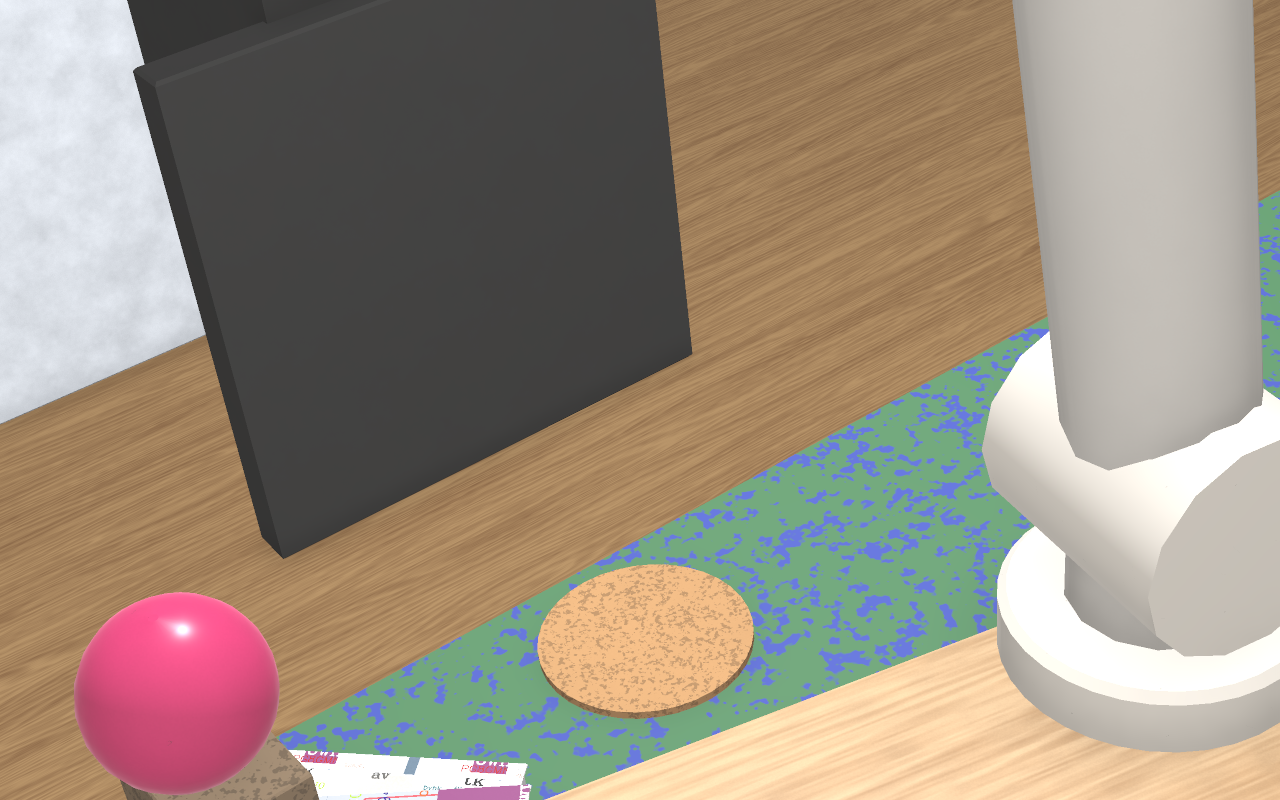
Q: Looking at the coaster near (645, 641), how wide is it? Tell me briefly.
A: I'd say 10.0 centimeters.
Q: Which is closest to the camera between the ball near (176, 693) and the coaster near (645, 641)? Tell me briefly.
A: That would be the ball.
